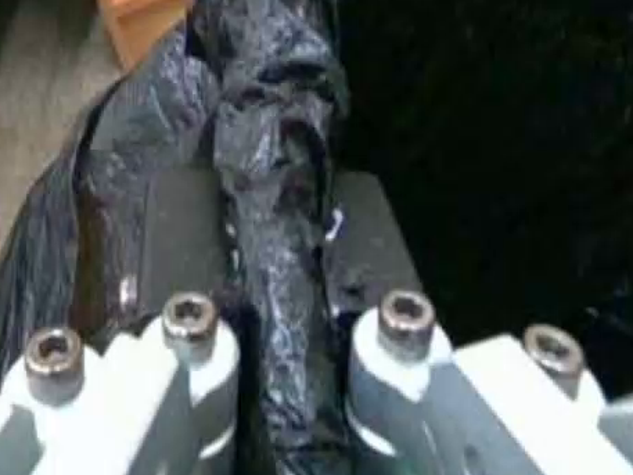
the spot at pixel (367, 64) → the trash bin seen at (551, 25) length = 0.057 m
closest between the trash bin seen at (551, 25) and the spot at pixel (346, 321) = the spot at pixel (346, 321)
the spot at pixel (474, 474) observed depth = 0.084 m
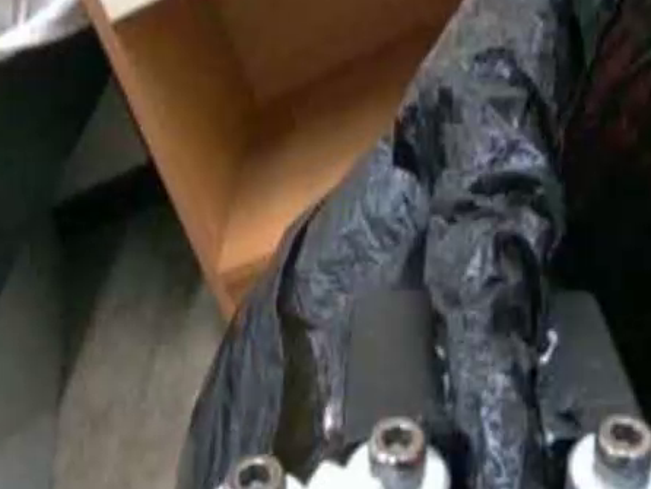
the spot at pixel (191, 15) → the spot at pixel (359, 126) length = 0.210 m
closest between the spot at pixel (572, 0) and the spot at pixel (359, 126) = the spot at pixel (572, 0)
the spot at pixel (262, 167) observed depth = 0.848 m
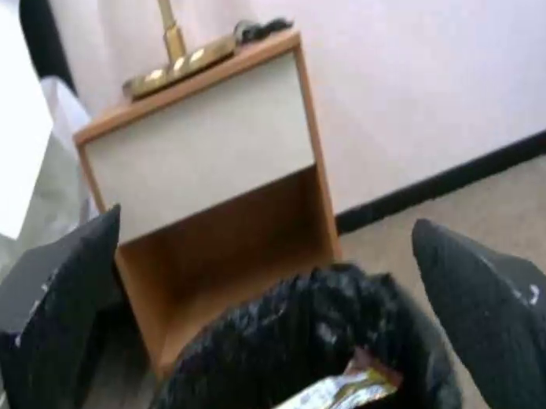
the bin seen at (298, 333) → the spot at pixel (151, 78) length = 0.417 m
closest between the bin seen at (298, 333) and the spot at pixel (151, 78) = the bin seen at (298, 333)
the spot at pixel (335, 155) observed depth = 1.023 m
